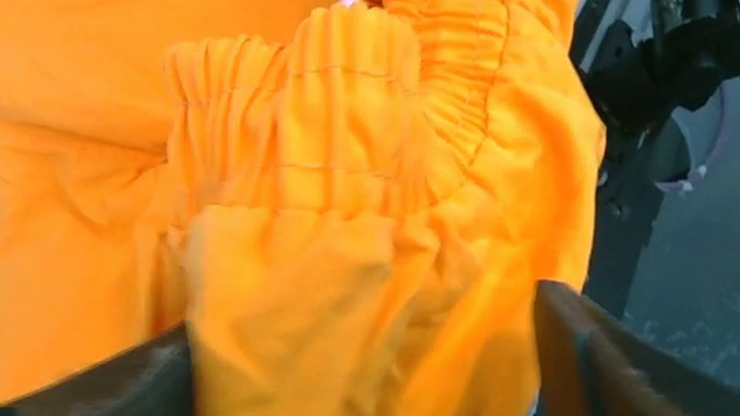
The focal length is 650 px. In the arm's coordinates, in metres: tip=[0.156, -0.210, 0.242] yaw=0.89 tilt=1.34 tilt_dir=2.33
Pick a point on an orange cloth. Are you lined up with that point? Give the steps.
Orange cloth: at (317, 195)
Going straight down, the gripper lands at: (404, 295)
Offset right in the image ≈ -0.030 m
Offset up in the image ≈ 0.007 m
Image right, in the arm's axes = (cos(yaw), sin(yaw)) = (cos(0.89), sin(0.89)) = (0.629, 0.777)
Image up, in the arm's axes = (-sin(yaw), cos(yaw)) = (-0.777, 0.629)
Move = offset right × image right + offset up × image up = -0.030 × (0.629, 0.777) + 0.007 × (-0.777, 0.629) = (-0.024, -0.019) m
Goal = tip + move = (0.156, -0.210) + (-0.024, -0.019) = (0.132, -0.229) m
Length of the move = √((-0.024)² + (-0.019)²) = 0.031 m
Lined up (within 0.02 m)? 0.031 ≥ 0.02, so no
